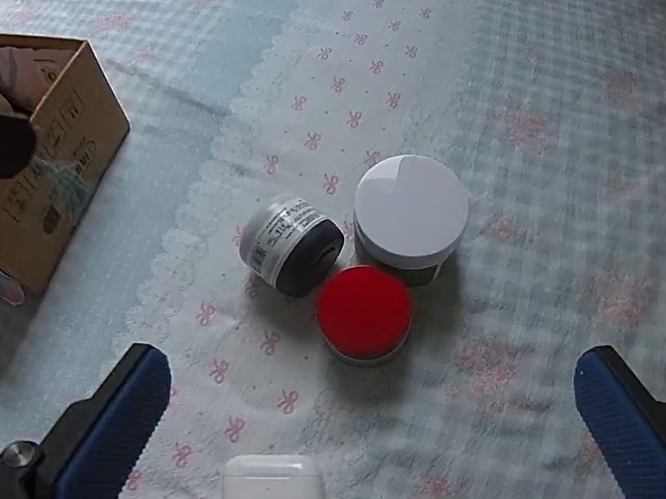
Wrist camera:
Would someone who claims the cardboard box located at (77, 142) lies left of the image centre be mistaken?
No

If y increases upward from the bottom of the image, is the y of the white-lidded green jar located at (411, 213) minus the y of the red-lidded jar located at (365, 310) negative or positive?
Positive

